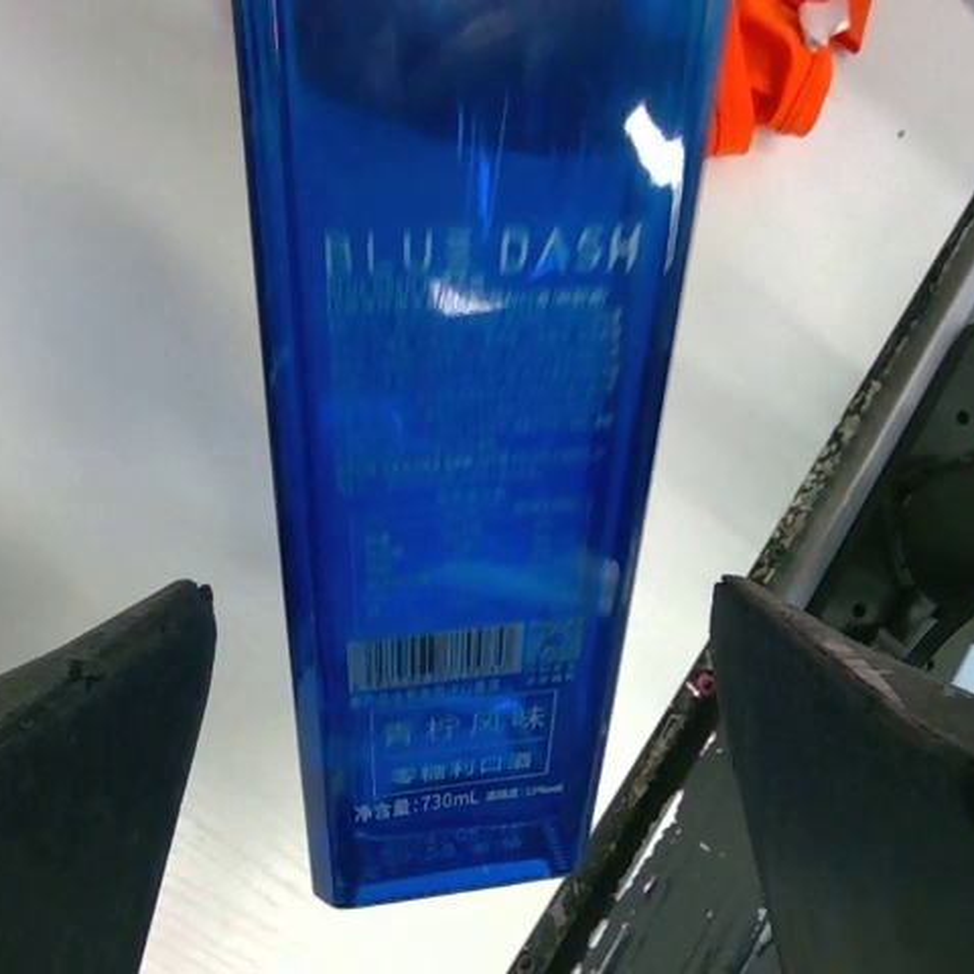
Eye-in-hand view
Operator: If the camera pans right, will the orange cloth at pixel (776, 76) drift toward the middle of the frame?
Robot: Yes
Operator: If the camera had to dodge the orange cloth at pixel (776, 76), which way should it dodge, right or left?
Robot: Left
